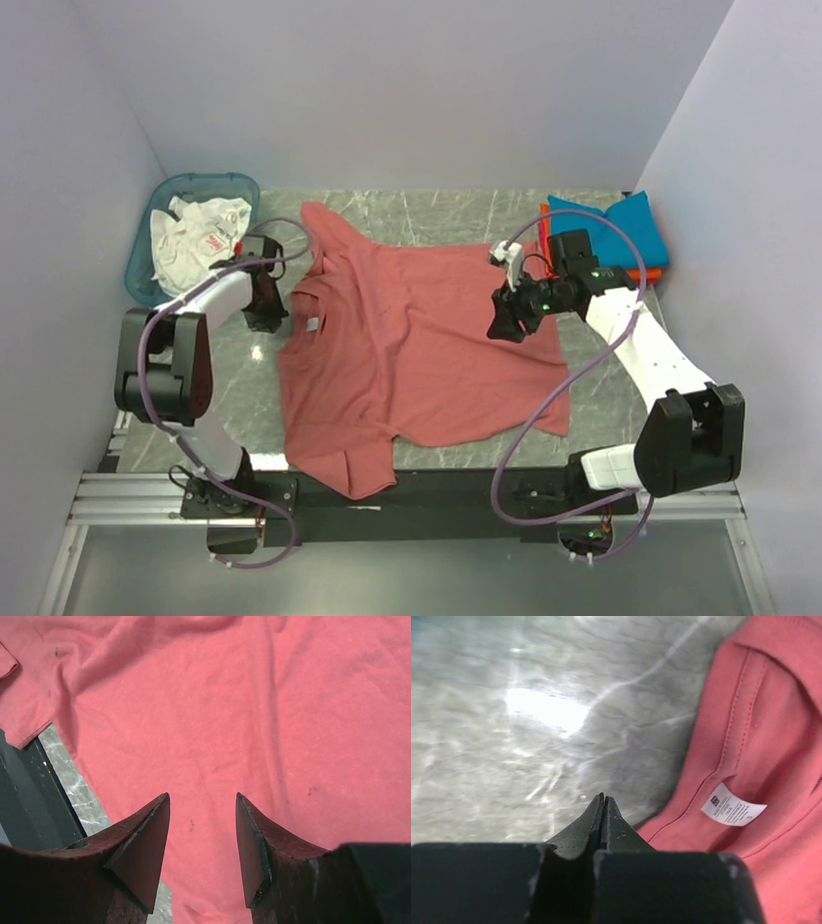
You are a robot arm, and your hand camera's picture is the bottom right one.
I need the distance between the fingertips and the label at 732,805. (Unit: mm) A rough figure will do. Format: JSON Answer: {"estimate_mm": 79}
